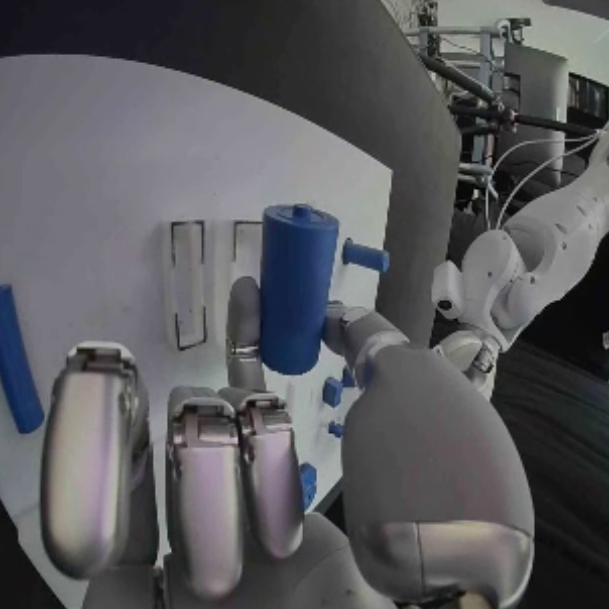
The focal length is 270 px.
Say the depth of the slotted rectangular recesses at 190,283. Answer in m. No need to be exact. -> 0.14 m
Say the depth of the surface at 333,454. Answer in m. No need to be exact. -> 0.35 m
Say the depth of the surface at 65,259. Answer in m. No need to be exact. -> 0.09 m
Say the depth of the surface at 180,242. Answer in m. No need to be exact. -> 0.13 m
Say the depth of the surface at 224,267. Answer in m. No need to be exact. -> 0.15 m
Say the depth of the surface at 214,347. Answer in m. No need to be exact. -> 0.17 m
